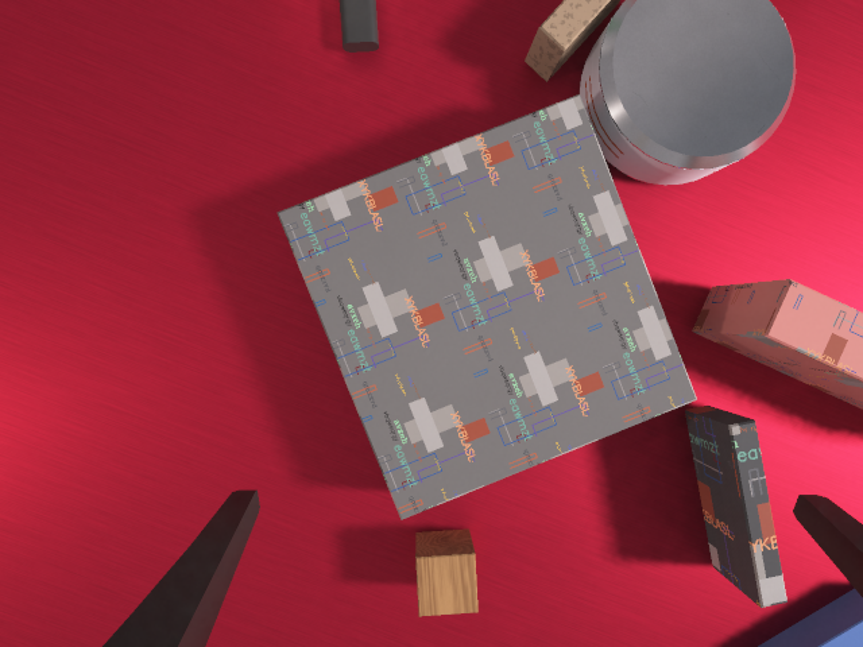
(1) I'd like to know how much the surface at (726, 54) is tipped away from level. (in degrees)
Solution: 0°
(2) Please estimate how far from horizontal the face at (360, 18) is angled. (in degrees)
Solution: 0°
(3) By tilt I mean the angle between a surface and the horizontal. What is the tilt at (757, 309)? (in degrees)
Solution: 90°
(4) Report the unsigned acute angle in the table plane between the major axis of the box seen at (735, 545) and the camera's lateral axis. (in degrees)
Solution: 79°
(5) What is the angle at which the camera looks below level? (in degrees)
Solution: 88°
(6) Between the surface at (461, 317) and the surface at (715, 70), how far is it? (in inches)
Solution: 6 inches
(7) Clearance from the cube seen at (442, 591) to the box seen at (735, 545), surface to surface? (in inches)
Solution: 5 inches
